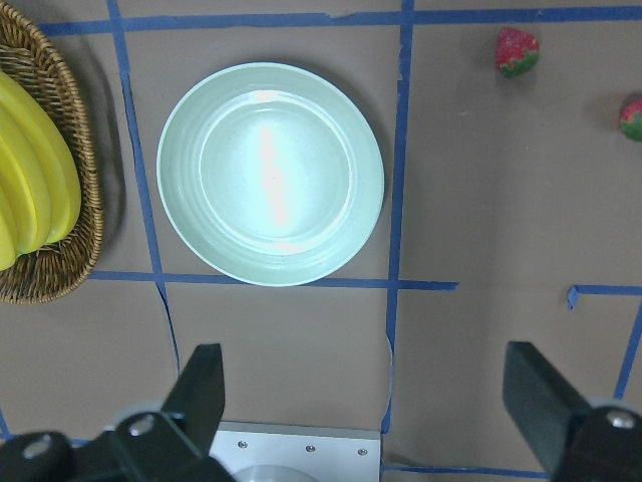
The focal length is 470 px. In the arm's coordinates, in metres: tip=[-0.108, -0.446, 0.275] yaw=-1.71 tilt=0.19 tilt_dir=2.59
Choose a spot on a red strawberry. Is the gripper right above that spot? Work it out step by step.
Red strawberry: at (518, 47)
Going straight down, the gripper lands at: (371, 172)
Offset right in the image ≈ 0.106 m
Offset up in the image ≈ 0.096 m
Image right, in the arm's axes = (cos(yaw), sin(yaw)) = (cos(-1.71), sin(-1.71)) = (-0.139, -0.990)
Image up, in the arm's axes = (-sin(yaw), cos(yaw)) = (0.990, -0.139)
Move = offset right * image right + offset up * image up = 0.106 * (-0.139, -0.990) + 0.096 * (0.990, -0.139) = (0.080, -0.118) m
Goal = tip + move = (-0.108, -0.446) + (0.080, -0.118) = (-0.028, -0.564) m
Length of the move = sqrt(0.080^2 + (-0.118)^2) = 0.143 m
Lined up (within 0.02 m)? 0.143 >= 0.02, so no
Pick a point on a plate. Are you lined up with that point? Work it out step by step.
Plate: at (271, 168)
Going straight down, the gripper lands at: (371, 172)
Offset right in the image ≈ -0.088 m
Offset up in the image ≈ 0.002 m
Image right, in the arm's axes = (cos(yaw), sin(yaw)) = (cos(-1.71), sin(-1.71)) = (-0.139, -0.990)
Image up, in the arm's axes = (-sin(yaw), cos(yaw)) = (0.990, -0.139)
Move = offset right * image right + offset up * image up = -0.088 * (-0.139, -0.990) + 0.002 * (0.990, -0.139) = (0.014, 0.087) m
Goal = tip + move = (-0.108, -0.446) + (0.014, 0.087) = (-0.094, -0.359) m
Length of the move = sqrt(0.014^2 + 0.087^2) = 0.088 m
Lined up (within 0.02 m)? 0.088 >= 0.02, so no
